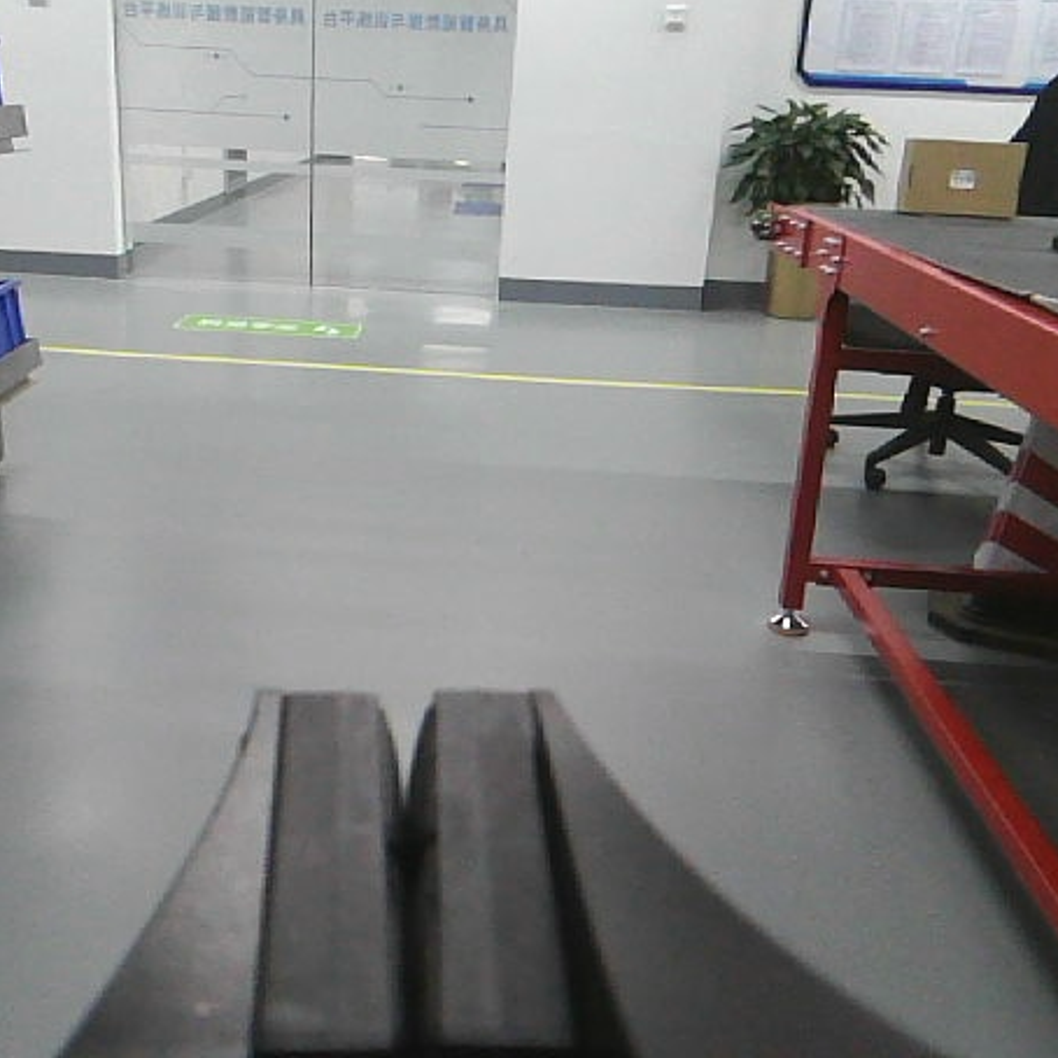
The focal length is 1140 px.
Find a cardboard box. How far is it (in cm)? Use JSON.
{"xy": [951, 178], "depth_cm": 238.2}
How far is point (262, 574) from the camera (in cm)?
241.6
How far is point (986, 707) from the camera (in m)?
1.999
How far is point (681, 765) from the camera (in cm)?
180.1
